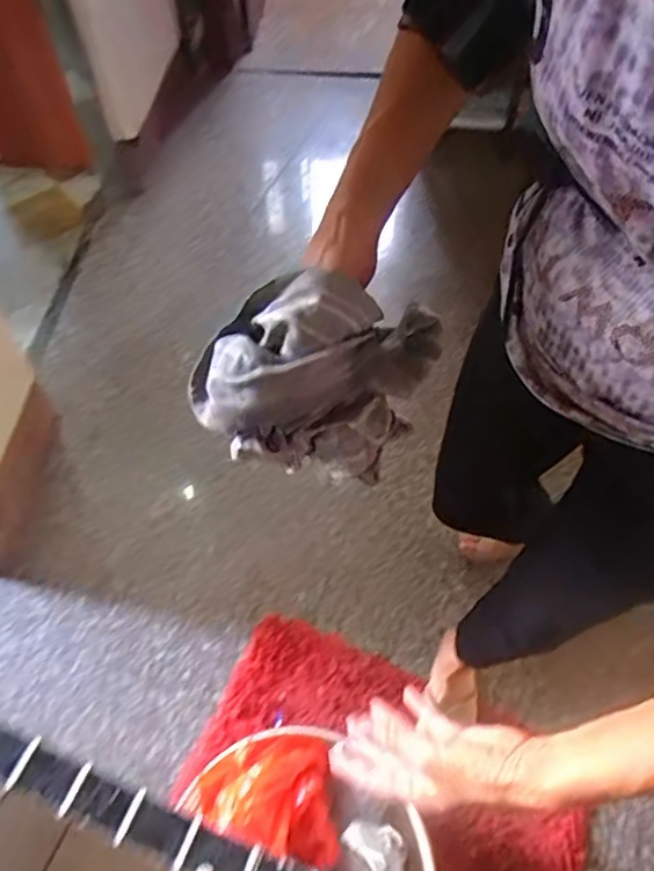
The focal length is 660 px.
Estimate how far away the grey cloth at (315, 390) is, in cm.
46.2
